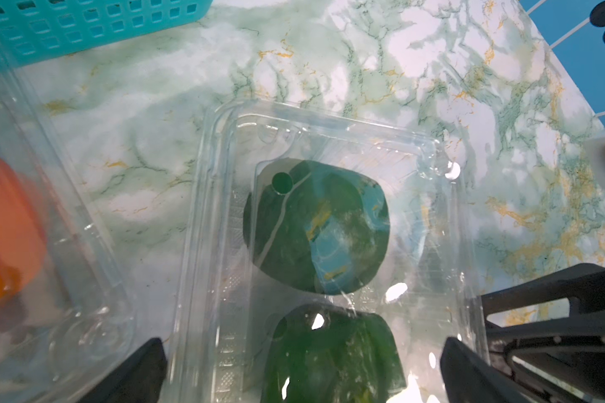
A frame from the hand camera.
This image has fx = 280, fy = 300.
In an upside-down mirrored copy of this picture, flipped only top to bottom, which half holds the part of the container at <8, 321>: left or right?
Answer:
Left
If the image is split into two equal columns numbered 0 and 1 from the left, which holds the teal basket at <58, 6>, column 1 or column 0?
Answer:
Column 0
